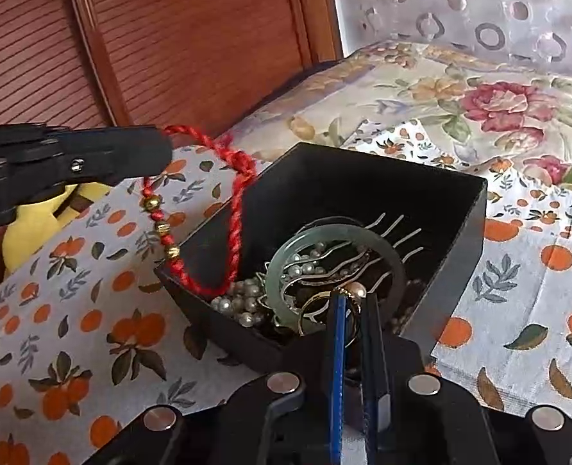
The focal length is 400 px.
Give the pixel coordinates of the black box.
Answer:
[458, 225]

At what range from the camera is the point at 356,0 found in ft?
6.340

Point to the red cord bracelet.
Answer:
(227,219)

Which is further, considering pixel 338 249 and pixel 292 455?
pixel 338 249

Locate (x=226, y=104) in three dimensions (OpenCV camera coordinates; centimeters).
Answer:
(-17.9, -36.1, 108.2)

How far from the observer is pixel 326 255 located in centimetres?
22.2

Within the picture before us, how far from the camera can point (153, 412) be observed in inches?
2.89

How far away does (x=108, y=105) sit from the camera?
82.1cm

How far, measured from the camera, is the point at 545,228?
0.536m

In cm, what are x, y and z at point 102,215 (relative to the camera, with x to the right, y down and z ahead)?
(-19.0, -1.5, 37.6)

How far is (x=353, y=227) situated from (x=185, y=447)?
0.162 m

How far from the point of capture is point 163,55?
88.8 centimetres

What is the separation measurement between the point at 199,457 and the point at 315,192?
0.207 m

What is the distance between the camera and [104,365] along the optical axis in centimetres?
22.7

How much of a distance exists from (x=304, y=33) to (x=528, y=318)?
126.9 cm

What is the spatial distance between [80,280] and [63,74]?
2.210ft

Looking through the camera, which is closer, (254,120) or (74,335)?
(74,335)

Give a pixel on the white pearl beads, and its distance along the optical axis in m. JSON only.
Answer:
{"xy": [236, 305], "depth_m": 0.208}

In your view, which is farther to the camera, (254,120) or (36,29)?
(254,120)

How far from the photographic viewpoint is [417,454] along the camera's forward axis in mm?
66
